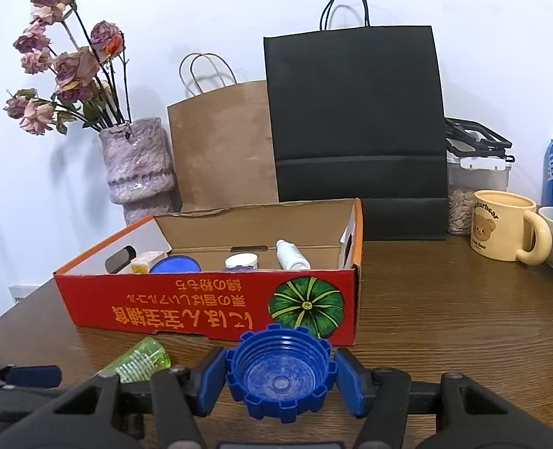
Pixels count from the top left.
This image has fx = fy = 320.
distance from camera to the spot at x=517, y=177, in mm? 486 mm
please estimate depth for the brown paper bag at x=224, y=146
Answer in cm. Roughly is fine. 54 cm
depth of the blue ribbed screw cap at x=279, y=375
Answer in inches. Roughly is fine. 5 in
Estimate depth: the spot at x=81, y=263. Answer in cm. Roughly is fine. 35 cm
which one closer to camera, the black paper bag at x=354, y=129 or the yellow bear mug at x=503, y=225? the yellow bear mug
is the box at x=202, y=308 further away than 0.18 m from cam yes
